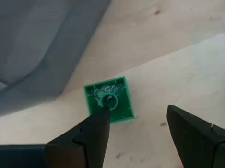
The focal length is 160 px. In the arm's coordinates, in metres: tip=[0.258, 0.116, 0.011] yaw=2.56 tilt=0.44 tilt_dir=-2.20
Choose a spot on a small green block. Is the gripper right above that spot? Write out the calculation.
Small green block: pixel (109, 99)
Going straight down, the gripper lands at: (134, 108)
Gap right in the image ~ -0.019 m
Gap up in the image ~ 0.008 m
Image right, in the arm's axes = (cos(yaw), sin(yaw)) = (cos(2.56), sin(2.56)) = (-0.836, 0.549)
Image up, in the arm's axes = (-sin(yaw), cos(yaw)) = (-0.549, -0.836)
Move = gap right * image right + gap up * image up = -0.019 * (-0.836, 0.549) + 0.008 * (-0.549, -0.836) = (0.011, -0.017) m
Target = tip + move = (0.258, 0.116) + (0.011, -0.017) = (0.269, 0.099) m
Distance to move = sqrt(0.011**2 + (-0.017)**2) = 0.02025 m
Lined up (within 0.02 m)? 0.02025 >= 0.02, so no
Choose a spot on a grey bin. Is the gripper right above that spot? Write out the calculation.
Grey bin: pixel (25, 39)
Going straight down, the gripper lands at: (134, 108)
Gap right in the image ~ -0.095 m
Gap up in the image ~ 0.061 m
Image right, in the arm's axes = (cos(yaw), sin(yaw)) = (cos(2.56), sin(2.56)) = (-0.836, 0.549)
Image up, in the arm's axes = (-sin(yaw), cos(yaw)) = (-0.549, -0.836)
Move = gap right * image right + gap up * image up = -0.095 * (-0.836, 0.549) + 0.061 * (-0.549, -0.836) = (0.046, -0.103) m
Target = tip + move = (0.258, 0.116) + (0.046, -0.103) = (0.304, 0.013) m
Distance to move = sqrt(0.046**2 + (-0.103)**2) = 0.113 m
Lined up (within 0.02 m)? 0.113 >= 0.02, so no
